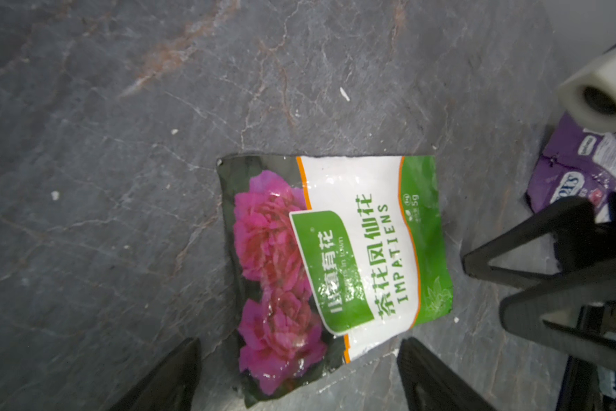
If this photo is mirrored horizontally, which side of the purple snack pouch will the red-pink flower-field packet at (334, 235) be on, right or left?
(A) right
(B) left
A
To push the purple snack pouch off the farther of the photo's left and right edges, which side of it do I poke, right or left?
(A) right
(B) left
A
Suppose someone stood far beyond both objects, looking straight back toward the camera. Which would be nearer to them, the red-pink flower-field packet at (334, 235) or the purple snack pouch?
(A) the red-pink flower-field packet
(B) the purple snack pouch
B
When handing tools across in bottom-to-top image order, which of the purple snack pouch or the red-pink flower-field packet at (334, 235) passes over last?
(A) the purple snack pouch
(B) the red-pink flower-field packet
A
Viewed upside down, would the purple snack pouch look higher in the photo than the red-pink flower-field packet at (334, 235)?
(A) no
(B) yes
A
